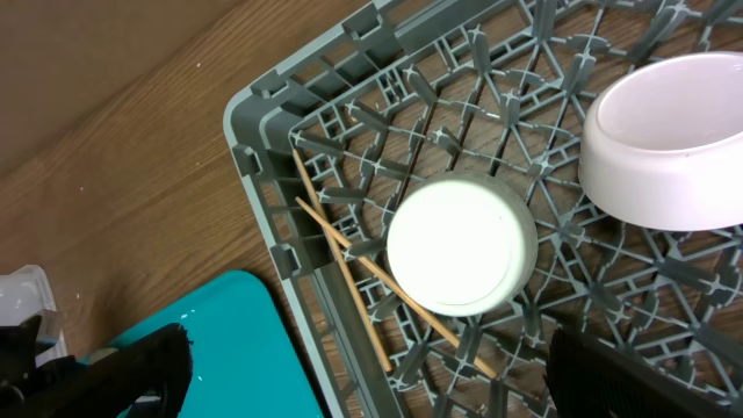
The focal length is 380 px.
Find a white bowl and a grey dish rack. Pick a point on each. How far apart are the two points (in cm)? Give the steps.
White bowl: at (662, 146), depth: about 20.7 cm
Grey dish rack: at (445, 85), depth: about 35.8 cm
Offset across the image: about 12.2 cm
Depth offset = 35.8 - 20.7 = 15.1 cm
Straight-line distance = sqrt(offset across the image^2 + depth offset^2) = sqrt(12.2^2 + 15.1^2) = 19.4 cm
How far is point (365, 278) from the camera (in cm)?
38.1
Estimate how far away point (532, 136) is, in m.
0.33
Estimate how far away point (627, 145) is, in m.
0.22
